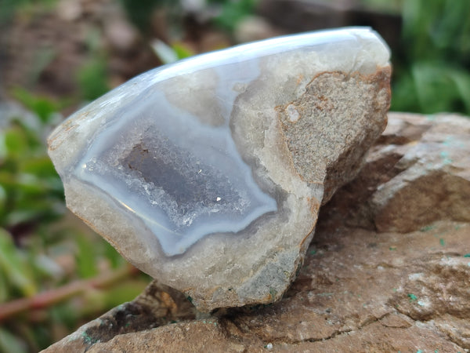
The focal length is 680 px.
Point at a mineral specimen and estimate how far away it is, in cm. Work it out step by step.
Location: (227, 160)
Opposite edges: (91, 226), (389, 75)
Apparent size = √((389 - 91)² + (226 - 75)²) = 334 px
Actual size ≈ 7.6 cm
Distance = focal length × actual size / apparent size = 680 × 7.6 / 334 = 15.5 cm
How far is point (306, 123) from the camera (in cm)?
15.7
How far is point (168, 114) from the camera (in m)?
0.154
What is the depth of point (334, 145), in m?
0.158
